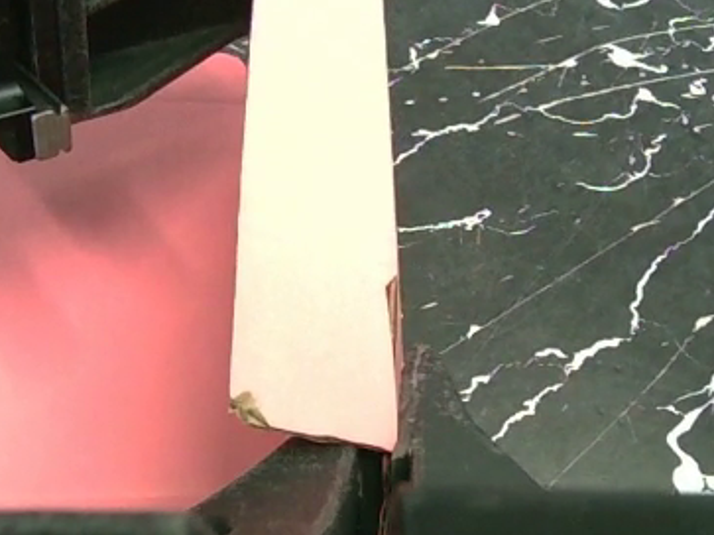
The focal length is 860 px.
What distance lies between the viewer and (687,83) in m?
0.276

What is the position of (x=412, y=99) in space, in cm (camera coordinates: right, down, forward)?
(1.7, -5.1, 25.9)

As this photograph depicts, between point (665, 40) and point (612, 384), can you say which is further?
point (665, 40)

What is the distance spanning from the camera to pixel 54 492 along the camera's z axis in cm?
17.6

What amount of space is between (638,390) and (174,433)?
0.360 ft

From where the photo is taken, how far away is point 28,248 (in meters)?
0.209

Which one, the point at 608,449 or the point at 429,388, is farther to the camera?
the point at 608,449

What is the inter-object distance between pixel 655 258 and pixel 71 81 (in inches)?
6.11

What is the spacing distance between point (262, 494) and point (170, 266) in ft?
0.429

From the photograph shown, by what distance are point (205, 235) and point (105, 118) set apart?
1.96 inches

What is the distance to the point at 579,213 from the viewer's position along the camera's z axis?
238mm

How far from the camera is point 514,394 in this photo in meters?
0.202

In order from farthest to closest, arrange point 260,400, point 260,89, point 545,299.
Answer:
point 545,299 → point 260,89 → point 260,400

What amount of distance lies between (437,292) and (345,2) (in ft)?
0.287

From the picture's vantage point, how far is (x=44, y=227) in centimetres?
21.3

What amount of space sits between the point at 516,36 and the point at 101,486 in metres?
0.191

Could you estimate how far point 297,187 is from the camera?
124 millimetres

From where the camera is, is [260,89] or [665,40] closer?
[260,89]

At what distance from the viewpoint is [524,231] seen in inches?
9.13

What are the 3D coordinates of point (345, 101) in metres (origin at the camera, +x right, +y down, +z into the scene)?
(-0.001, -0.026, 0.136)

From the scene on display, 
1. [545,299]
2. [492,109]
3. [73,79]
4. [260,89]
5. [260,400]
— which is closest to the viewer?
[260,400]

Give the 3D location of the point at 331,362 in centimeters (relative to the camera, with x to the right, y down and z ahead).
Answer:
(-0.3, 1.2, 10.7)

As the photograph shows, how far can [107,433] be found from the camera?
0.183m
